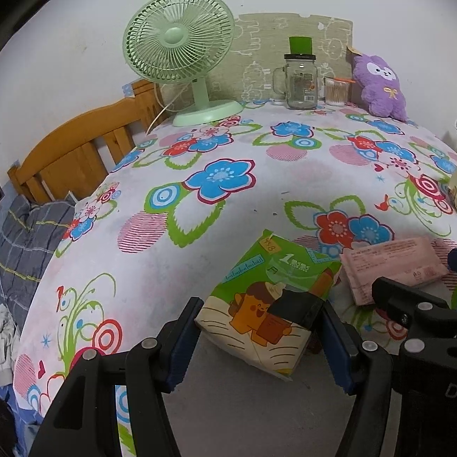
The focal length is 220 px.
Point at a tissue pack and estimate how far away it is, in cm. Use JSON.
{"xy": [273, 309], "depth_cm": 9.8}
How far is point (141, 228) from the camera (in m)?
0.191
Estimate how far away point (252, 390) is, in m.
0.097
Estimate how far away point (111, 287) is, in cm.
14.7
